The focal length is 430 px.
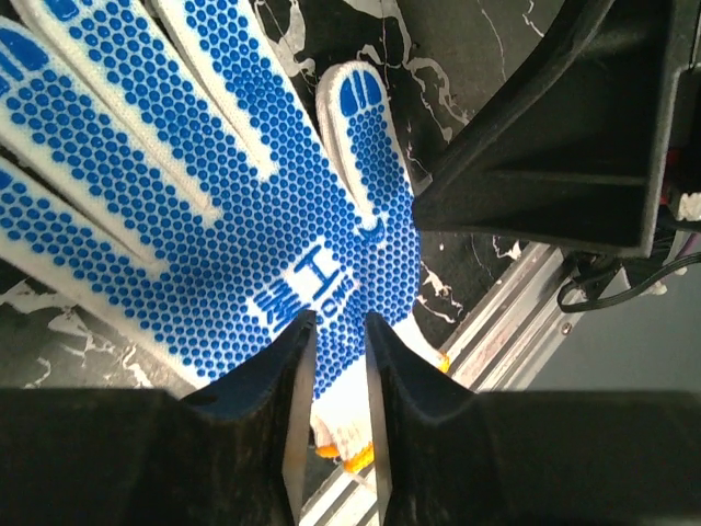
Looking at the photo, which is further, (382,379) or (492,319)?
(492,319)

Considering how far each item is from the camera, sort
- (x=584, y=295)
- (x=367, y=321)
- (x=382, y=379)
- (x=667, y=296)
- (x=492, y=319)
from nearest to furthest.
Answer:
(x=382, y=379) < (x=367, y=321) < (x=492, y=319) < (x=584, y=295) < (x=667, y=296)

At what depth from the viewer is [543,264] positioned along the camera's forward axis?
0.960 feet

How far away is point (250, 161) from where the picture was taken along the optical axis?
15.9cm

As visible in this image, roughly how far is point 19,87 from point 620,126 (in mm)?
177

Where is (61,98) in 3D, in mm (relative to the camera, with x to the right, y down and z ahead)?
(-83, -50, 126)

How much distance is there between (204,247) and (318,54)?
91 mm

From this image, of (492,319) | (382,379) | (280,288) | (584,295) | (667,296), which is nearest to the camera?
(382,379)

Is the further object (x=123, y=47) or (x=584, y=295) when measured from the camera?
(x=584, y=295)

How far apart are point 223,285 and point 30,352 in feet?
0.23

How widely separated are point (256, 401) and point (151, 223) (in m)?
0.10

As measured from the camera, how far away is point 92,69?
0.13 m

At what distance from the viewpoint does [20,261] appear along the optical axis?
13.0cm

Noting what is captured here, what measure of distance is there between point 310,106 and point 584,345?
29.7cm

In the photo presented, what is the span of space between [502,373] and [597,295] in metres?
0.10

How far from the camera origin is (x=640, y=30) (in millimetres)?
112

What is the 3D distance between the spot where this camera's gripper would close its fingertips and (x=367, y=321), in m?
0.02

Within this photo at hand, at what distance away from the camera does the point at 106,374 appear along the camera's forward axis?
0.16 m

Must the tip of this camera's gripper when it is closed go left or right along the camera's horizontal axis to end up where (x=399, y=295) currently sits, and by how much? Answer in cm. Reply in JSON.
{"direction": "right", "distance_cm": 2.7}

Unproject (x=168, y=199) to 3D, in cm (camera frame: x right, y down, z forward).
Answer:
(-6.0, -2.3, 14.7)

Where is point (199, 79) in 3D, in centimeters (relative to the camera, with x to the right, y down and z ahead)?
(-4.9, -6.5, 14.8)

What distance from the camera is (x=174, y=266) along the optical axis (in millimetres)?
154

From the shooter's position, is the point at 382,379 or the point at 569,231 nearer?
the point at 382,379

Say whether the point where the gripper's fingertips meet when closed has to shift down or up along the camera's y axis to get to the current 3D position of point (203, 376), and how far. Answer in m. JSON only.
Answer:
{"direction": "down", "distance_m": 0.024}

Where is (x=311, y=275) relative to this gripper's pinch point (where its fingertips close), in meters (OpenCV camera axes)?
(-0.012, -0.015, 0.031)

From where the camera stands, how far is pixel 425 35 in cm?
19.9

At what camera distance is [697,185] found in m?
0.13
